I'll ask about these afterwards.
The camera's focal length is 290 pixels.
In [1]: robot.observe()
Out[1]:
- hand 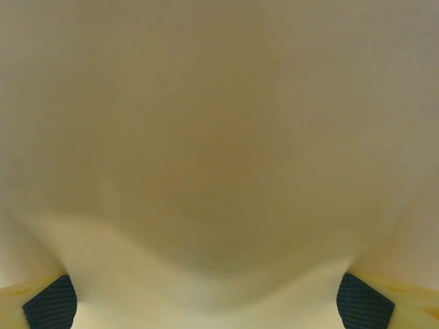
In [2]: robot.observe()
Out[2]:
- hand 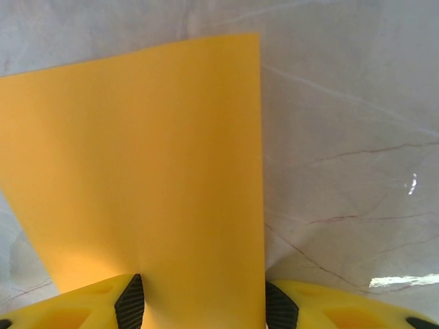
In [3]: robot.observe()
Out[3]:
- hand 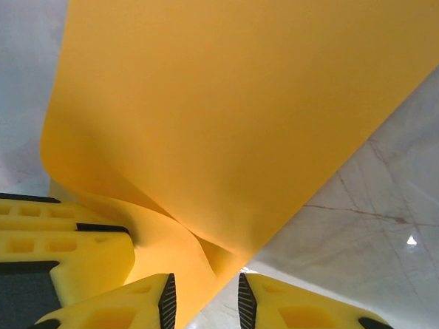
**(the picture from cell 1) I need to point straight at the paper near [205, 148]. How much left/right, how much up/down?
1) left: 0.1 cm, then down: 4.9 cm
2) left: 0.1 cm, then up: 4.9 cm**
2

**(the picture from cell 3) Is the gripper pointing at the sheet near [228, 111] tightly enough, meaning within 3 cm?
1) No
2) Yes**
1

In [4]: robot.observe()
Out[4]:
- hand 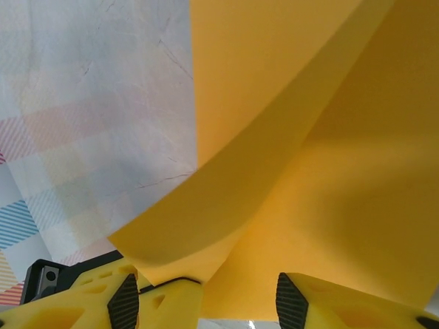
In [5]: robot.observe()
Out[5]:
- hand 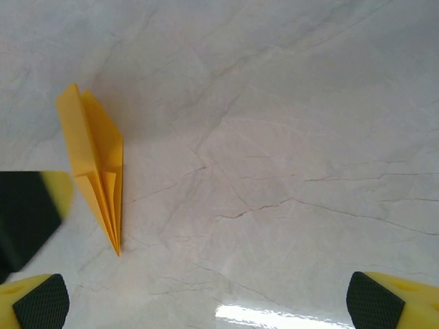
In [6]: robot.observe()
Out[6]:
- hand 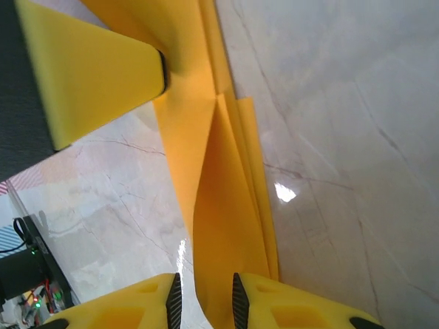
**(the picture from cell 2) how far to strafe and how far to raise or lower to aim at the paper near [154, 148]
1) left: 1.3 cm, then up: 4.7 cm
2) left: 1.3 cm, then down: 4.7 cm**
1

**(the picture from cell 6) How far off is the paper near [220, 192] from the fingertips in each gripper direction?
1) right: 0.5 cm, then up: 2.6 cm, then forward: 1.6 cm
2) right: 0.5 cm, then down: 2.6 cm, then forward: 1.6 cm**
1

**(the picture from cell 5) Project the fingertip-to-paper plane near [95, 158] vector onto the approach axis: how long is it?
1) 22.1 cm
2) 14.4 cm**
1

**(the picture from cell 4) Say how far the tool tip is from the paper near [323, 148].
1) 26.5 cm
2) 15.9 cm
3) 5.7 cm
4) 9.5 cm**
3

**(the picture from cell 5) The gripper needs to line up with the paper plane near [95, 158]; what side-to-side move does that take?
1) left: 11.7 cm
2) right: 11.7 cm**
1

